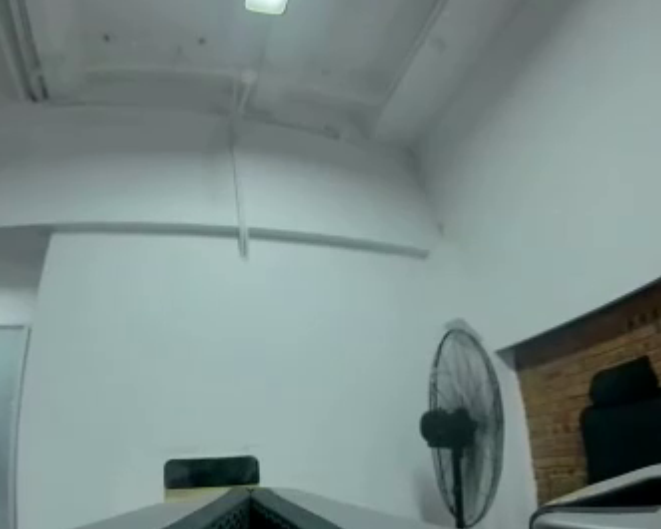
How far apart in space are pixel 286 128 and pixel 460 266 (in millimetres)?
1532

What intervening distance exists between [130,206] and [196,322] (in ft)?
2.47

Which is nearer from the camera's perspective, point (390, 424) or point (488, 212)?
point (390, 424)

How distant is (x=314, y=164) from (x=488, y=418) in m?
1.79

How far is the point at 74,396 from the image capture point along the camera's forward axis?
86.2 centimetres

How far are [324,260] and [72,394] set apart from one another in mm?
1465

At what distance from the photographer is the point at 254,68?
1.82m

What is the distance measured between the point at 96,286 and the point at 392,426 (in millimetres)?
1642

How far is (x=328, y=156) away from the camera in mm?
2221

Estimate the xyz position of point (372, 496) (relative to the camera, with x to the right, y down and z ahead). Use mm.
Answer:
(265, 1068, 1200)

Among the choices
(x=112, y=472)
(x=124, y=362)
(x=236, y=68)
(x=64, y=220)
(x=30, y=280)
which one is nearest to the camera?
(x=112, y=472)

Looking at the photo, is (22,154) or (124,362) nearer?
(124,362)

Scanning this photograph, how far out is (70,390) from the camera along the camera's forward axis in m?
0.87

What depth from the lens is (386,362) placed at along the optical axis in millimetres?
1609

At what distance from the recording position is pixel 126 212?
1370 mm

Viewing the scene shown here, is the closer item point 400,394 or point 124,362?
point 124,362

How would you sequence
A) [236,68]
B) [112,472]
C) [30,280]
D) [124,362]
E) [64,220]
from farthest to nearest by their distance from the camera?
[30,280]
[236,68]
[64,220]
[124,362]
[112,472]

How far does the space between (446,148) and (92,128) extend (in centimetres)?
244.5

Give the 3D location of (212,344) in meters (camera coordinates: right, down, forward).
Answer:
(-0.524, 0.352, 1.254)

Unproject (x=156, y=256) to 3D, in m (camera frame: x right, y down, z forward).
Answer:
(-0.853, -0.073, 1.361)

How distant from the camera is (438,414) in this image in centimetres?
116.5

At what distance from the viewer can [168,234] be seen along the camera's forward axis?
145.6cm

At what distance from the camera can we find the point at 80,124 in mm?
1573
